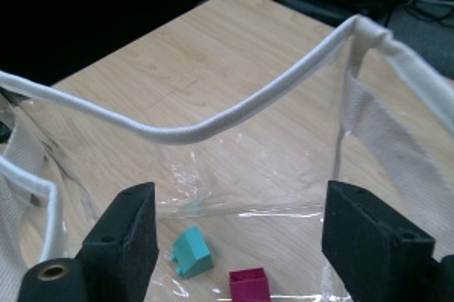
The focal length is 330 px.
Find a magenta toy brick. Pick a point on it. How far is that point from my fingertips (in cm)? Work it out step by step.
Where the fingertips would meet: at (238, 201), depth ≈ 11.2 cm
Magenta toy brick: at (249, 281), depth ≈ 27.3 cm
Ahead = object depth − fingertip depth = 27.3 − 11.2 = 16.1 cm
Right of the fingertips ≈ 2.2 cm
Down from the fingertips ≈ 7.6 cm
Total distance = √(ahead² + right² + down²) = √(16.1² + 2.2² + 7.6²) = 17.9 cm
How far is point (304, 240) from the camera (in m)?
0.32
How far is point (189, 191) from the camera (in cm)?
36.2
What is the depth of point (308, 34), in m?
0.50
